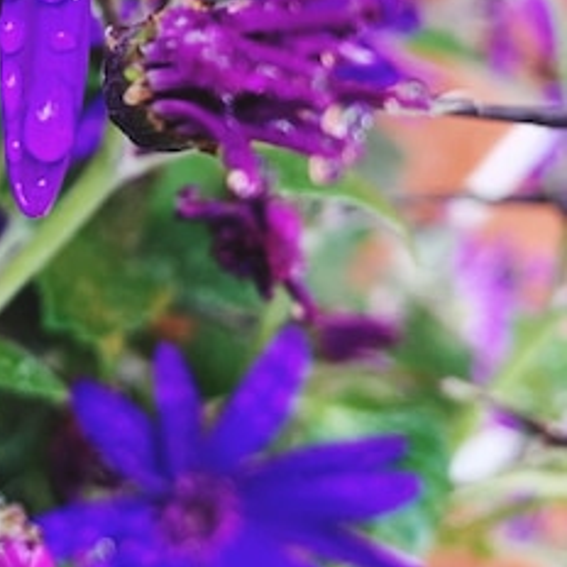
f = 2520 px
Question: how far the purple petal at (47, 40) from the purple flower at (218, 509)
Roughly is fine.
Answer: about 121 millimetres

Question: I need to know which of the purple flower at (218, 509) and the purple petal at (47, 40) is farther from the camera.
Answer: the purple flower

